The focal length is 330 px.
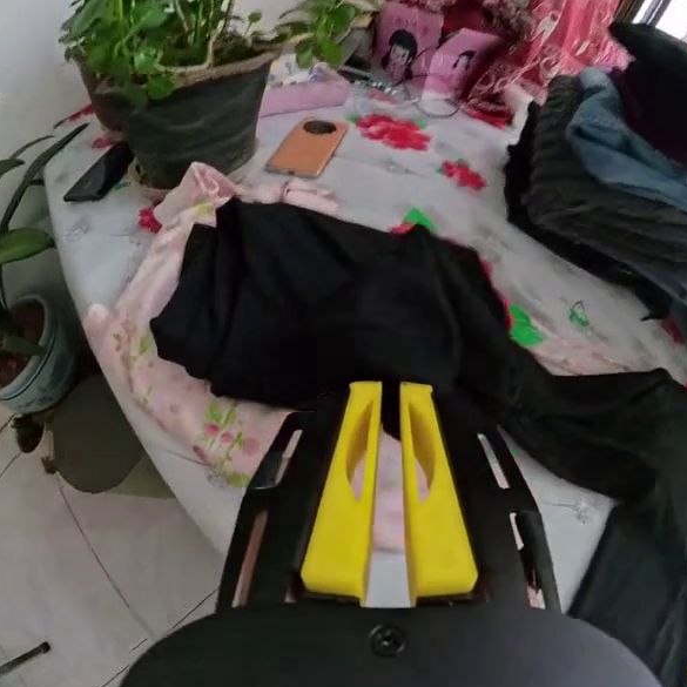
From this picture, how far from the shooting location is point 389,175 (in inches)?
17.76

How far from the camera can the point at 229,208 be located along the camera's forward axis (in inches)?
10.81

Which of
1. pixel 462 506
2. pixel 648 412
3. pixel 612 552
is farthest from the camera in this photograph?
pixel 648 412

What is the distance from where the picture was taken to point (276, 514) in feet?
0.232

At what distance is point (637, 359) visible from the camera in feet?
1.146

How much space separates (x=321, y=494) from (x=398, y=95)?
757 mm

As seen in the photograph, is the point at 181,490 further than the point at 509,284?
No

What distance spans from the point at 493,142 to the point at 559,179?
0.276m

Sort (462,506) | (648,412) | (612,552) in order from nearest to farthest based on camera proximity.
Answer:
1. (462,506)
2. (612,552)
3. (648,412)

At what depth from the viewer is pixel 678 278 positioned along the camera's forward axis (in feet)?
1.010

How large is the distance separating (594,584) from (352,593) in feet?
1.157

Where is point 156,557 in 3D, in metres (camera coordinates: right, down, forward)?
(-0.602, 0.620, 0.795)

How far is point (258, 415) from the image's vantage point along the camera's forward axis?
0.252m

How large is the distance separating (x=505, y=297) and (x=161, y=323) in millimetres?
360

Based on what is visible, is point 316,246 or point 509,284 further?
point 509,284

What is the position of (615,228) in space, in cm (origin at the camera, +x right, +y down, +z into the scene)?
(35.1, -16.7, 32.9)

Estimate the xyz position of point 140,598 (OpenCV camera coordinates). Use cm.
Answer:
(-67.1, 74.3, 72.3)

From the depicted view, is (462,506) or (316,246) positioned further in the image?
(316,246)

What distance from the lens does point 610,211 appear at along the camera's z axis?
1.029ft

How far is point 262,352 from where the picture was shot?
0.779ft

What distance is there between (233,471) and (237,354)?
0.091m

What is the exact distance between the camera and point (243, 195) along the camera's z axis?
33.0 cm

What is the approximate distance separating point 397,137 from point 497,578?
604 mm
